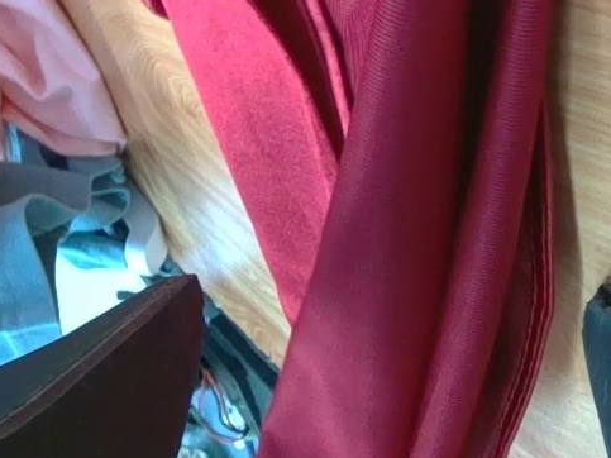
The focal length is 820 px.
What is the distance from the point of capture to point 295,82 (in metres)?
0.189

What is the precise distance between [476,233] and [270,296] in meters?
0.260

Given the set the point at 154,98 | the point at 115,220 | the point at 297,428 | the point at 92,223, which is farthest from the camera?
the point at 115,220

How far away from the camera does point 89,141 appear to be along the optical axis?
48.1 cm

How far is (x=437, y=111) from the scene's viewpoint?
0.125 m

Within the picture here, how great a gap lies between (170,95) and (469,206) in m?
0.243

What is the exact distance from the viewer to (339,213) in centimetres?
14.3

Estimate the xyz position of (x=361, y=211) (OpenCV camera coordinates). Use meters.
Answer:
(0.010, -0.003, 0.138)

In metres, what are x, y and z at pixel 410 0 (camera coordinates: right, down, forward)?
(0.015, -0.033, 0.116)

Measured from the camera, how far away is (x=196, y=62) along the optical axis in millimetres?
229

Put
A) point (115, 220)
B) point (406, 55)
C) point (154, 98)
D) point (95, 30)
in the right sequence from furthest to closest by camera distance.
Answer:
point (115, 220)
point (95, 30)
point (154, 98)
point (406, 55)

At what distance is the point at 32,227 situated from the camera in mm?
428

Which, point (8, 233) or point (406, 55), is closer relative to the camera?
point (406, 55)

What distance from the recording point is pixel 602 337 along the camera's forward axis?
0.134 metres

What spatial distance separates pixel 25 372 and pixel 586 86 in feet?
0.290

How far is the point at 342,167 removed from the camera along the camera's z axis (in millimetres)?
140

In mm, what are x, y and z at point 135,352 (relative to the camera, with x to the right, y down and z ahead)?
(-23, 17, 115)

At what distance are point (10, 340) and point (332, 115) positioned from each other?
0.278 m

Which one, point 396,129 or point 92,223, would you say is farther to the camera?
point 92,223

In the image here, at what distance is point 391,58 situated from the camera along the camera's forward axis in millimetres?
121

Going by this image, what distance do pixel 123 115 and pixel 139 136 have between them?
2.2 centimetres

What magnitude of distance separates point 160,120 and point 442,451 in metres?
0.275

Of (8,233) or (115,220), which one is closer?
(8,233)
